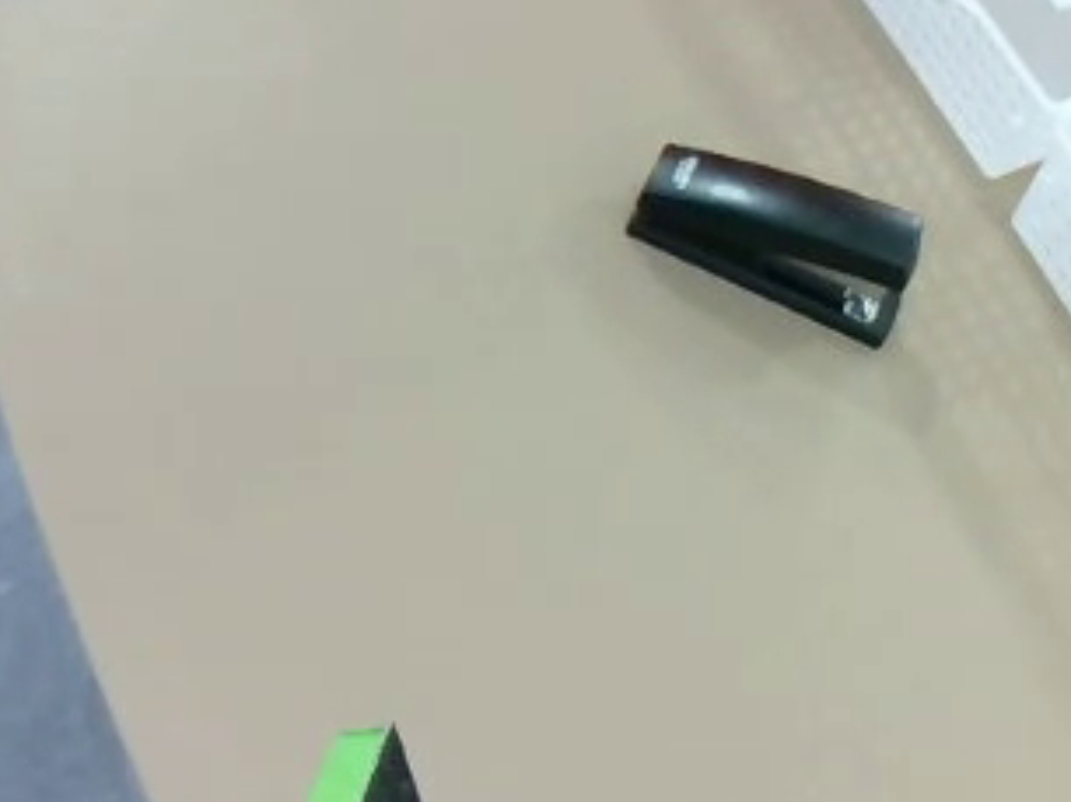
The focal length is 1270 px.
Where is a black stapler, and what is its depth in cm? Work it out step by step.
Pixel: (820, 250)
Opposite edges: (653, 174), (905, 286)
Apparent span = sqrt((905 - 653)**2 + (286 - 174)**2) = 276 px
Physical span ~ 11.0 cm
Distance = focal length * physical span / apparent span = 1270 * 11.0 / 276 = 50.6 cm
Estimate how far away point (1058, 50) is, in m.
0.626
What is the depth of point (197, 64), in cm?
53.3
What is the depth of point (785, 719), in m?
0.463
